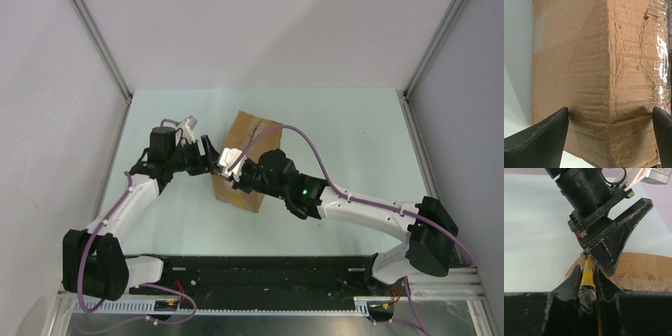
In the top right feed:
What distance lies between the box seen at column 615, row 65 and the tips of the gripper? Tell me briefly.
Something like 4.5 cm.
